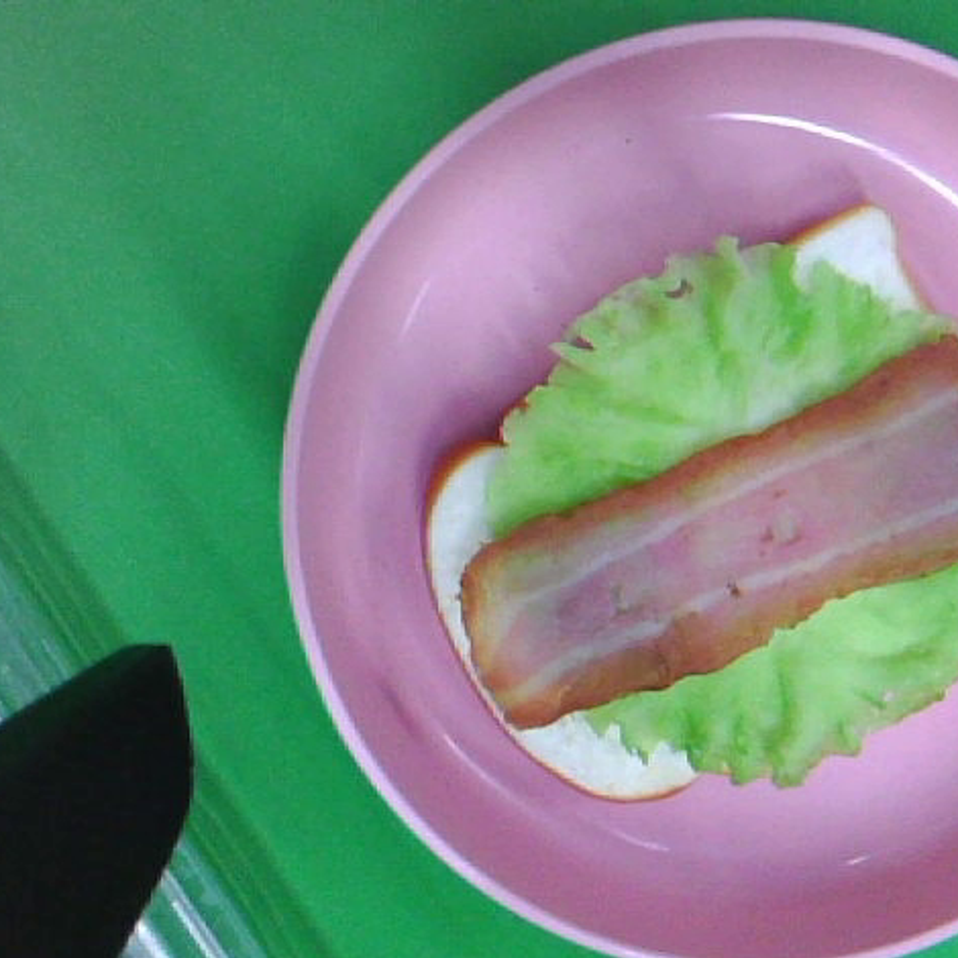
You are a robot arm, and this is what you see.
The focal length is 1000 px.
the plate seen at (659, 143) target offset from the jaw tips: 1.8 centimetres to the right / 5.5 centimetres up / 13.7 centimetres forward.
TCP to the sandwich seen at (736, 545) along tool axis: 9.8 centimetres.
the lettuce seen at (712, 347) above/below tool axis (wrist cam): 1.4 centimetres up.
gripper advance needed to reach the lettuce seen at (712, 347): 11.3 centimetres.
